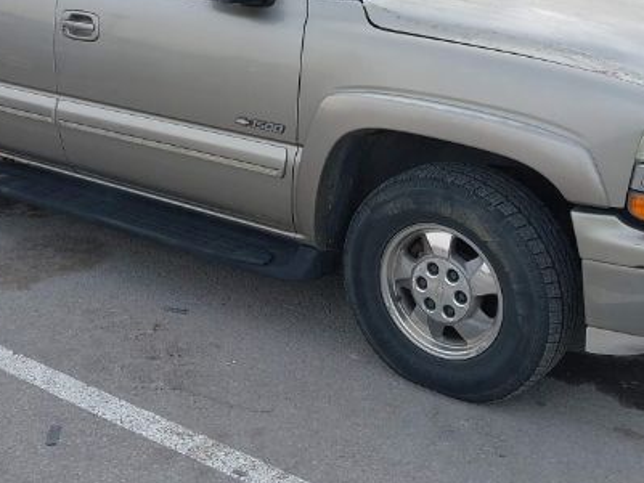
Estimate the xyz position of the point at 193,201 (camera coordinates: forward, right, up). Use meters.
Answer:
(4.12, -0.52, 0.16)

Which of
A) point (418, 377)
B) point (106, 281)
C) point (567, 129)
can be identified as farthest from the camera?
point (106, 281)

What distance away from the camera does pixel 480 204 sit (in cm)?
328

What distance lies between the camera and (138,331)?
4.12 meters

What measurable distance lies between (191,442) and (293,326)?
92cm

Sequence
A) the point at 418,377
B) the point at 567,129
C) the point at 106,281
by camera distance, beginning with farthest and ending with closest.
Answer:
the point at 106,281 > the point at 418,377 > the point at 567,129

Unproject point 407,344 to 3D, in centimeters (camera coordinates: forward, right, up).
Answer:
(366, 30, -36)

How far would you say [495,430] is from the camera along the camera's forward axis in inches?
136

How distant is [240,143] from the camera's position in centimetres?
380

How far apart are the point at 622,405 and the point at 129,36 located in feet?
7.48

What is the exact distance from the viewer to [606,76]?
9.98 feet

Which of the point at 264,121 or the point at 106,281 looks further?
the point at 106,281

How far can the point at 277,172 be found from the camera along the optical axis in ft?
12.2

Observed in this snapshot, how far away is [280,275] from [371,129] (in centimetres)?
69

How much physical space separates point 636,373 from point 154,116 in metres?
2.06

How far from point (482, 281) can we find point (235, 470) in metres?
1.00

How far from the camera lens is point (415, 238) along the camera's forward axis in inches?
140

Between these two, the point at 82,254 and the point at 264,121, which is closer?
the point at 264,121

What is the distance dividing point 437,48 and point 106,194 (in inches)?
71.0

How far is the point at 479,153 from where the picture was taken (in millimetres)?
3395

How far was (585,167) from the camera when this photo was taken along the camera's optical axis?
3052mm

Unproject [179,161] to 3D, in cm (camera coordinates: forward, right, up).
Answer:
(400, -56, 32)

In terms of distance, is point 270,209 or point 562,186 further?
point 270,209
